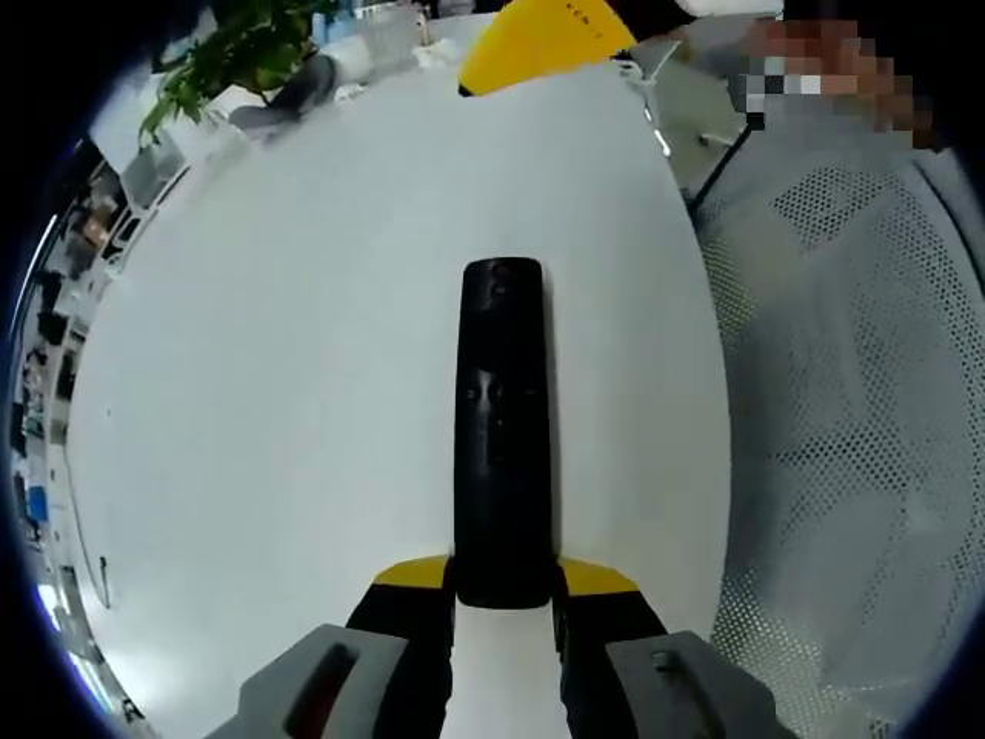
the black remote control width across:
3.3 centimeters
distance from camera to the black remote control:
10.4 centimeters
